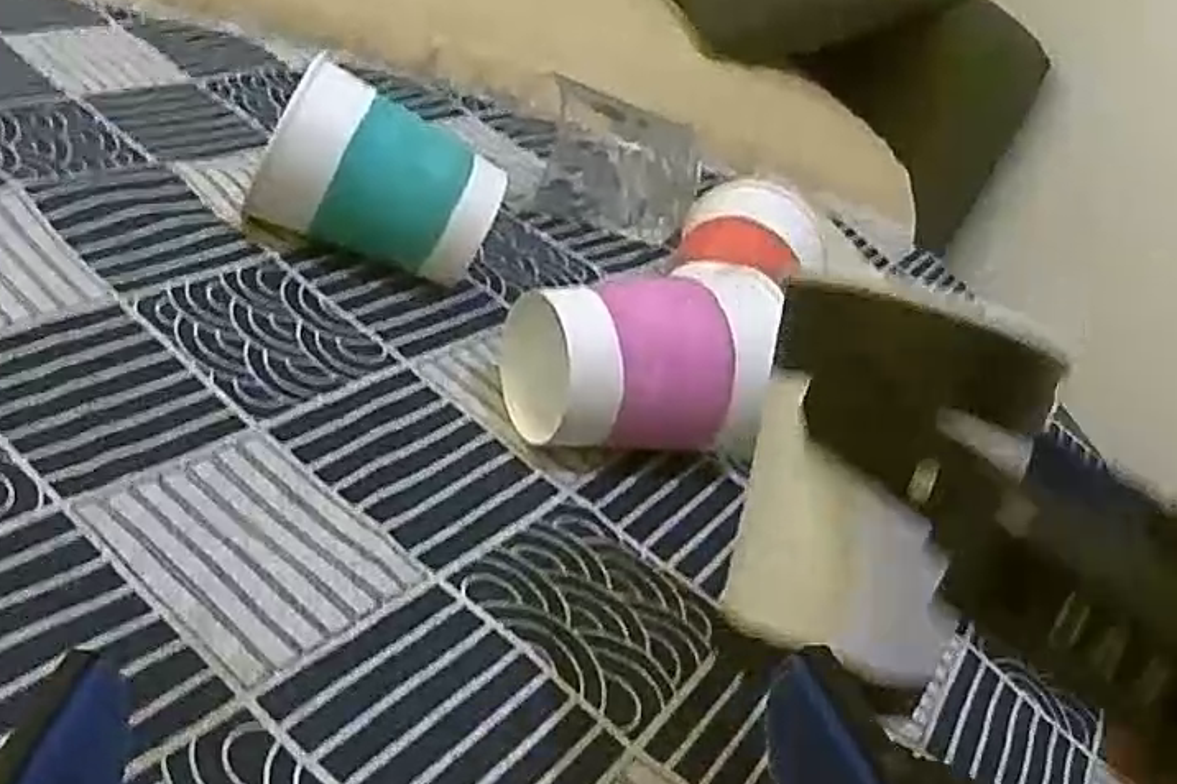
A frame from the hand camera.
If y counts upward from the bottom of the image, does max(y of the pink-banded cup @ 645,360, y of the teal-banded cup @ 378,175) equal the y of the pink-banded cup @ 645,360? no
If the image were cropped to keep only x >= width / 2, would the teal-banded cup @ 378,175 be cut out? yes
Which side, left or right, should the arm veer to avoid clipping the teal-banded cup @ 378,175? right
